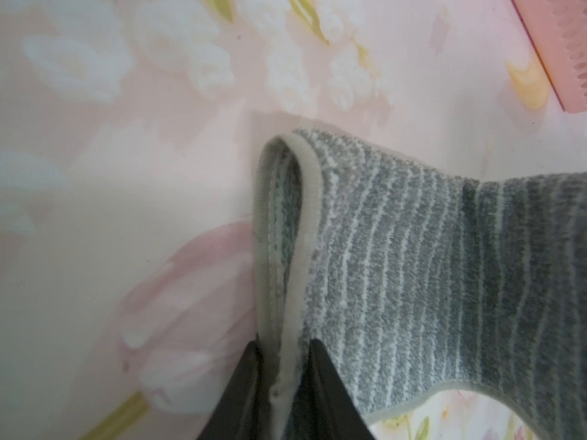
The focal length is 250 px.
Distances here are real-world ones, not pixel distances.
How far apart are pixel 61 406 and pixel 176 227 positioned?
0.183ft

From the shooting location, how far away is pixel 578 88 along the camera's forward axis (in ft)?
0.900

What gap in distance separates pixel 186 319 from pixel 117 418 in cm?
3.2

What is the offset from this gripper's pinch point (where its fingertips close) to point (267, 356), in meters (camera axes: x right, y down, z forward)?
(-0.007, 0.000, -0.001)

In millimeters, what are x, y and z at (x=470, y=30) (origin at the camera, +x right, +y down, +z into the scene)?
(132, -133, 186)

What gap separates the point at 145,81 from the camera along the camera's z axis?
0.255 feet

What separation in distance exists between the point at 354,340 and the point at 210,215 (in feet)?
0.273

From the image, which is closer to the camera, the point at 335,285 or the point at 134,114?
the point at 134,114

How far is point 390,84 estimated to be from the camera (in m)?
0.139

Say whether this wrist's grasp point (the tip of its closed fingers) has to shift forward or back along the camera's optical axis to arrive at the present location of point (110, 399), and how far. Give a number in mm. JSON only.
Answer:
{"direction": "back", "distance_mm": 22}

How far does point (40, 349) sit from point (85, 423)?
2.5cm

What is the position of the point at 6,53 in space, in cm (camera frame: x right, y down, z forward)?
(-7.5, -4.1, 6.1)

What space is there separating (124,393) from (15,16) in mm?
104

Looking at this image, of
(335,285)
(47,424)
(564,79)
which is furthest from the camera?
(564,79)

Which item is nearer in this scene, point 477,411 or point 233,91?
point 233,91

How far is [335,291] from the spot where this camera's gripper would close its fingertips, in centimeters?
3.2

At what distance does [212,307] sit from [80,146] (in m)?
0.063

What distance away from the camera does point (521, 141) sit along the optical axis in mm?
240

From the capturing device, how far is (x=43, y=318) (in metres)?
0.066

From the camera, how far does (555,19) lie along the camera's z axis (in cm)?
22.5

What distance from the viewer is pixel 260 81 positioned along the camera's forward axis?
9.8 cm

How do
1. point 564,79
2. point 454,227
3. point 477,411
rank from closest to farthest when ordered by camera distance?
point 454,227 < point 477,411 < point 564,79

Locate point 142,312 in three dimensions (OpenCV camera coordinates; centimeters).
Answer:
(-4.9, 2.8, 7.9)

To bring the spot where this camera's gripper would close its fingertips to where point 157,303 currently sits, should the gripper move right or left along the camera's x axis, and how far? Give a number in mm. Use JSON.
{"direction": "left", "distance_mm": 42}

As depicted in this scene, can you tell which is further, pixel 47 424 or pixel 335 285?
pixel 335 285

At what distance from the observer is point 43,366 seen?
0.218ft

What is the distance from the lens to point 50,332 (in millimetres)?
67
